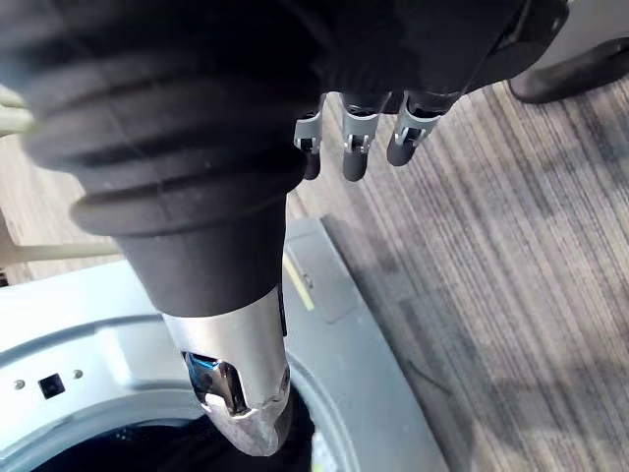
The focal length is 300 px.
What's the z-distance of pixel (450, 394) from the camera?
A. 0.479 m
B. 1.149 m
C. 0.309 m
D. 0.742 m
A
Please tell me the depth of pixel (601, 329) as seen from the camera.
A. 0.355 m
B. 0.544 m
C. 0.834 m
A
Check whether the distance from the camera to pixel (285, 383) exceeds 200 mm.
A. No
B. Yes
A
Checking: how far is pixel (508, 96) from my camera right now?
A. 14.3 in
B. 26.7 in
A
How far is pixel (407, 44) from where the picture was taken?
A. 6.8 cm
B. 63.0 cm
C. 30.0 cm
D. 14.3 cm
A
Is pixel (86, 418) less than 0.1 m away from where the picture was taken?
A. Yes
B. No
B
